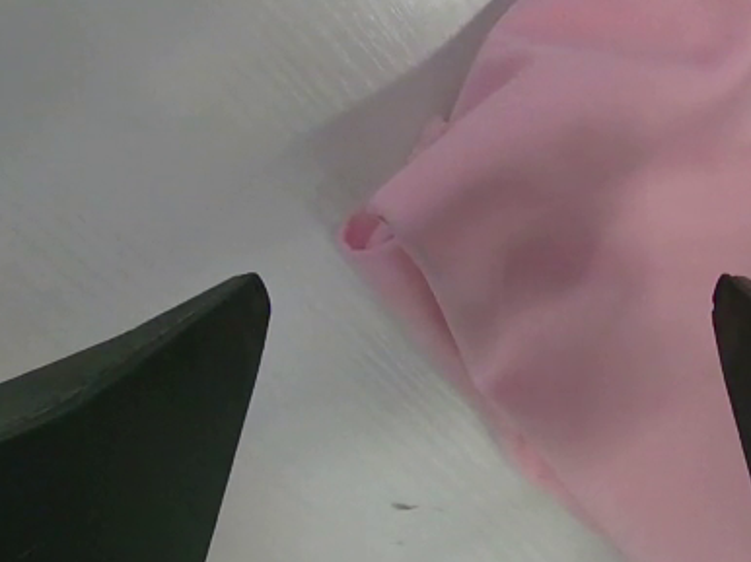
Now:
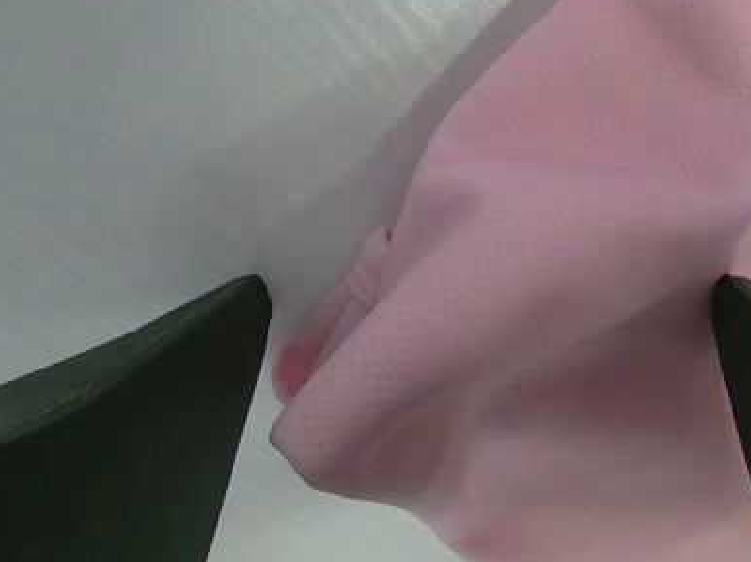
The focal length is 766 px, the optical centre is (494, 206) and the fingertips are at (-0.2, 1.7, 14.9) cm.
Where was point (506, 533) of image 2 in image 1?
[527, 380]
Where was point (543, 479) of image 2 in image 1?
[556, 331]
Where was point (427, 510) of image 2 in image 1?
[464, 356]
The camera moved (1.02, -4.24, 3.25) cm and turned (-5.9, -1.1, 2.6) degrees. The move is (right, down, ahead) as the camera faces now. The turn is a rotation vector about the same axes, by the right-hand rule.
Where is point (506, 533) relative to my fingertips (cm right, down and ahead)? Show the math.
In image 1: (527, 380)
Lens distortion: small
Corrected for the turn = (527, 380) rotated by (5.9, 1.1, -2.6) degrees = (547, 297)
Parallax in y = 297 - 533 = -236 px
Pixels from centre = 297 - 206 = 91 px
Depth = (focal length · move down - pixels from centre · move ahead) / parallax = (766 · (-4.24) - 91 · 3.25) / (-236) = (-3247.84 - 295.75) / (-236) = -3543.59 / (-236) = 15.0 cm
Right of the camera = (x - centre x) · depth / focal length = (506 - 494) · 15.0 / 766 = 0.2 cm
Down from the camera = (y - centre y) · depth / focal length = (533 - 206) · 15.0 / 766 = 6.4 cm
From the fingertips = (right, down, depth) - fingertips = (0.2, 6.4, 15.0) - (-0.2, 1.7, 14.9) = (0.4, 4.7, 0.1) cm
If I closed now, would that point be between the fingertips? no
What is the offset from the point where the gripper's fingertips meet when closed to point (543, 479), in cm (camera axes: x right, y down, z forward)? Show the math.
In image 1: (556, 331)
Lens distortion: small
Corrected for the turn = (556, 331) rotated by (5.9, 1.1, -2.6) degrees = (574, 248)
Parallax in y = 248 - 479 = -231 px
Pixels from centre = 248 - 206 = 42 px
Depth = (focal length · move down - pixels from centre · move ahead) / parallax = (766 · (-4.24) - 42 · 3.25) / (-231) = (-3247.84 - 136.5) / (-231) = -3384.34 / (-231) = 14.7 cm
Right of the camera = (x - centre x) · depth / focal length = (543 - 494) · 14.7 / 766 = 0.9 cm
Down from the camera = (y - centre y) · depth / focal length = (479 - 206) · 14.7 / 766 = 5.2 cm
From the fingertips = (right, down, depth) - fingertips = (0.9, 5.2, 14.7) - (-0.2, 1.7, 14.9) = (1.1, 3.5, -0.2) cm
If I closed now, would that point be between the fingertips? no
